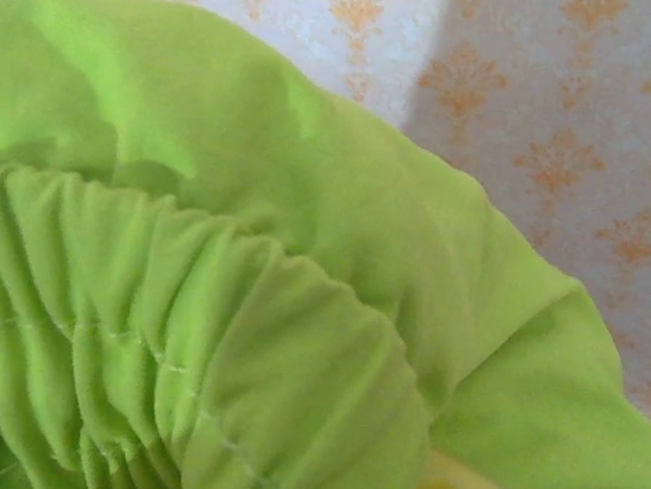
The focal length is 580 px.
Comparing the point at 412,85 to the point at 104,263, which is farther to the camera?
the point at 412,85

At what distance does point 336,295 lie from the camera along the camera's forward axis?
0.07m

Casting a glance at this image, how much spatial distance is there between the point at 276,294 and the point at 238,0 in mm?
371

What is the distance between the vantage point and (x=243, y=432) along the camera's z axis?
0.209 feet

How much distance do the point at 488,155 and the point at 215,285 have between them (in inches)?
15.41

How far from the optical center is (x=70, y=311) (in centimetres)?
7.0

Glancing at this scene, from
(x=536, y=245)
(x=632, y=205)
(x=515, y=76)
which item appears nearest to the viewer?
(x=515, y=76)

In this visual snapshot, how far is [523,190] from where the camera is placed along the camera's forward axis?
443 mm

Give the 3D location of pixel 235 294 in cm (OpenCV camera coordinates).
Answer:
(-1.1, 0.6, 6.8)

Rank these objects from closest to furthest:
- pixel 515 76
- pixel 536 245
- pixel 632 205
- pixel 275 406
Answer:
1. pixel 275 406
2. pixel 515 76
3. pixel 632 205
4. pixel 536 245

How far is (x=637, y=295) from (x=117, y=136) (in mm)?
502

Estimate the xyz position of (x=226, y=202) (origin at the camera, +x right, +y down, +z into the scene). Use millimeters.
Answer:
(-13, -6, 75)

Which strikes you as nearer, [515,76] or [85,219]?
[85,219]

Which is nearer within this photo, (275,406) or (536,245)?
(275,406)

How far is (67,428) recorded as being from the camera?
0.07 meters

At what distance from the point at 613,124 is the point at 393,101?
0.15 m

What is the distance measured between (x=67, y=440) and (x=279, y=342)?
1.25 inches

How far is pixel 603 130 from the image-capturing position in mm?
397

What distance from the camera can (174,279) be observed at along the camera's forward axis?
69mm

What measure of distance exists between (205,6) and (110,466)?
384mm

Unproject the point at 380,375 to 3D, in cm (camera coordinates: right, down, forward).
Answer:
(0.6, 1.5, 6.8)

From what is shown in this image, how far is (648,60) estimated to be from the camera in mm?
362

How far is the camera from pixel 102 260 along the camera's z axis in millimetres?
68
